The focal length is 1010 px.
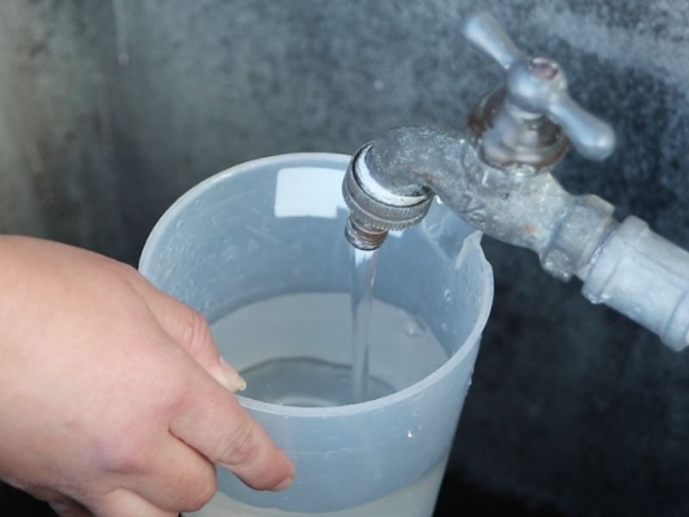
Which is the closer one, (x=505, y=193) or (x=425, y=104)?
(x=505, y=193)

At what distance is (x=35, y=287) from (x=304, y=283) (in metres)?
0.26

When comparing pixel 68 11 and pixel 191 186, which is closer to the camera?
pixel 68 11

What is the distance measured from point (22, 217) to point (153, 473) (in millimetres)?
288

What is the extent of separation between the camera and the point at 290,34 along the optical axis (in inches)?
24.9

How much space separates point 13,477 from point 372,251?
209 millimetres

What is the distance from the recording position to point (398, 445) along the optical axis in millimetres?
522

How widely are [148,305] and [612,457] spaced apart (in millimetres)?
415

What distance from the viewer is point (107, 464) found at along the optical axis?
1.45ft

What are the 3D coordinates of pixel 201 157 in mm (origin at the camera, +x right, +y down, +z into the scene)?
(-102, -72, 723)

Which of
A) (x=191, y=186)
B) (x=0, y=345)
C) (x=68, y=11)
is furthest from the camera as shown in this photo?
(x=191, y=186)

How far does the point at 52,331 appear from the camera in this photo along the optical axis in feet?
1.40

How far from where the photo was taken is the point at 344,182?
1.62ft

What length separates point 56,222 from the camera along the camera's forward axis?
2.35 feet

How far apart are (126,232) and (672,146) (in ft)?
1.32

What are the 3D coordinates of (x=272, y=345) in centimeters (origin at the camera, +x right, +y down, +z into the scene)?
(-5, 6, 68)

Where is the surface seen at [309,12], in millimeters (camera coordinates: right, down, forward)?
(-21, -149, 616)

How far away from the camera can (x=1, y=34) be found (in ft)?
1.97

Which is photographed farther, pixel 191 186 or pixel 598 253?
pixel 191 186

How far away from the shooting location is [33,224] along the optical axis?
27.2 inches

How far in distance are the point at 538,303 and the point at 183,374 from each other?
0.32 m

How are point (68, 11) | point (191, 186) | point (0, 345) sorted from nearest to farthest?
point (0, 345), point (68, 11), point (191, 186)

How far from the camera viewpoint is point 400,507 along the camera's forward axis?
574 millimetres
